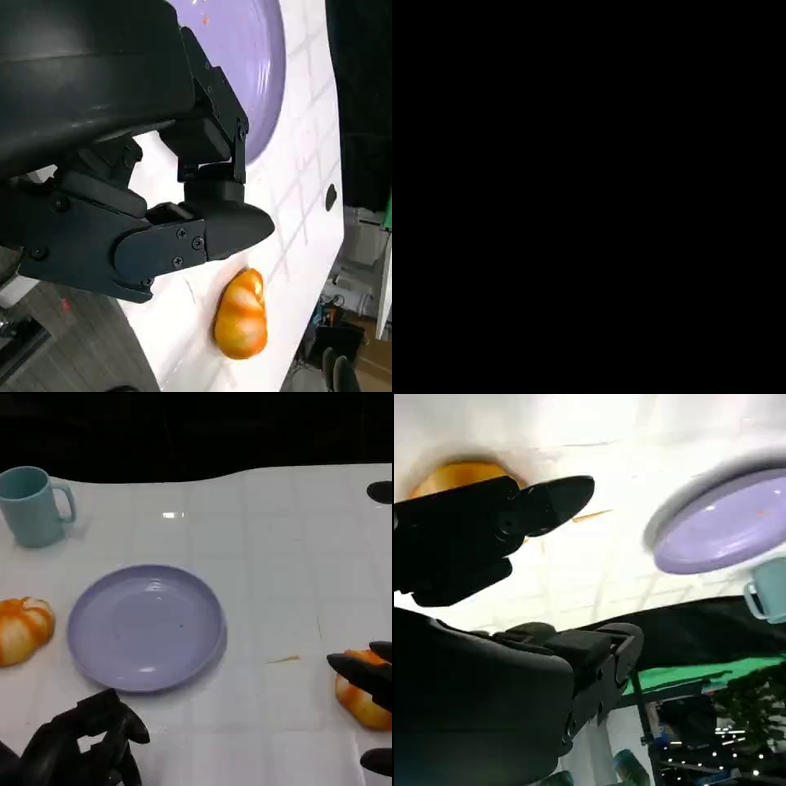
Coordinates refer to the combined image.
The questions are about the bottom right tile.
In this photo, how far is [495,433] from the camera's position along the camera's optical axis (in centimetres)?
21.1

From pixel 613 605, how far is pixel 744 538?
249mm

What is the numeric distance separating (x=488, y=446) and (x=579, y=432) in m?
0.064

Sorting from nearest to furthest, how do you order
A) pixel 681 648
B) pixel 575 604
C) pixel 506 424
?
1. pixel 506 424
2. pixel 575 604
3. pixel 681 648

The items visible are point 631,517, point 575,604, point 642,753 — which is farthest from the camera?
point 642,753

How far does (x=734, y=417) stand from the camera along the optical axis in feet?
0.804

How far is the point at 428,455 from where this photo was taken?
0.702ft

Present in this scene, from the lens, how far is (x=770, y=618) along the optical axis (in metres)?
0.558

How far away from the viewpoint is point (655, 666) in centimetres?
98.8

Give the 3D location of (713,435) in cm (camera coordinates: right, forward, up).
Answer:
(9.8, 25.7, 12.3)

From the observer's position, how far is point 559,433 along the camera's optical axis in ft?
0.729

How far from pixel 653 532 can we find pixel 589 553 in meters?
0.079

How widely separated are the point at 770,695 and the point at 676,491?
448.6cm

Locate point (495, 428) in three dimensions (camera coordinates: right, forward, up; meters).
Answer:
(-0.062, 0.207, 0.106)

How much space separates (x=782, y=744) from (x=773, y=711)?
18.73 inches

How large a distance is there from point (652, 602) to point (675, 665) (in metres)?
0.450

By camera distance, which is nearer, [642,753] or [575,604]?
[575,604]

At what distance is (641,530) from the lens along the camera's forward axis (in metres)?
0.368

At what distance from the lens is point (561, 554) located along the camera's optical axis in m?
0.378

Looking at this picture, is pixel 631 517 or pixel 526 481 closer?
pixel 526 481

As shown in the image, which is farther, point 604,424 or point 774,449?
point 774,449

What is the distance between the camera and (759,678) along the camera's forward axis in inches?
159.42

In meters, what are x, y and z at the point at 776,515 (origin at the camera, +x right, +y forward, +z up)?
(0.225, 0.390, 0.090)
